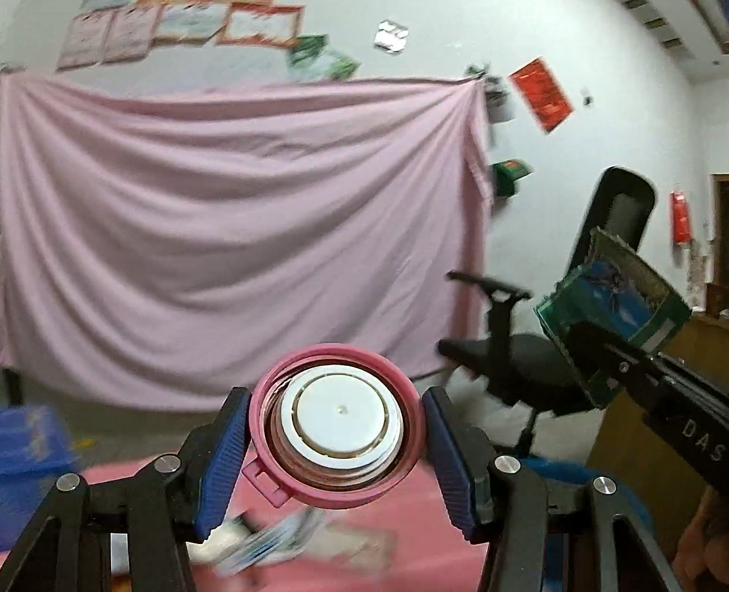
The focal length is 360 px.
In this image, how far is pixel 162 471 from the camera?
0.065 m

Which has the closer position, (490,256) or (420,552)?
(420,552)

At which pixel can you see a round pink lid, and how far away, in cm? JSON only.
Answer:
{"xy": [339, 429], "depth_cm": 10.3}

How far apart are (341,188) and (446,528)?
100.0cm

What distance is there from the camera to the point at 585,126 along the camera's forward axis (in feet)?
4.768

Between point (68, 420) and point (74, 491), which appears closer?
point (74, 491)

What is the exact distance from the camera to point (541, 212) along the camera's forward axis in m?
1.393

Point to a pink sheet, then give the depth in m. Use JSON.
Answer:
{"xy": [229, 249], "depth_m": 0.994}

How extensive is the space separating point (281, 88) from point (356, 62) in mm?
306

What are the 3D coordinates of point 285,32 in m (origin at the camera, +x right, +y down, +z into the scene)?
(-0.256, -0.944, 0.986)

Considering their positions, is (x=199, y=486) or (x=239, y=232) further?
(x=239, y=232)

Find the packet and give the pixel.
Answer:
(611,307)

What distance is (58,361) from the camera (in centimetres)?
80.1

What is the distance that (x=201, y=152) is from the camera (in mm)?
927

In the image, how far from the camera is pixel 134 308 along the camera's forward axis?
912 mm

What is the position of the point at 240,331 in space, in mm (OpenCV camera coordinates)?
(-381, 109, 1045)

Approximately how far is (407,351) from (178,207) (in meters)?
0.907

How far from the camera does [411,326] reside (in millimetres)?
1256

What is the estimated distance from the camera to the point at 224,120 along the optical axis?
0.943 m

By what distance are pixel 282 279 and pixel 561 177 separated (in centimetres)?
133.1
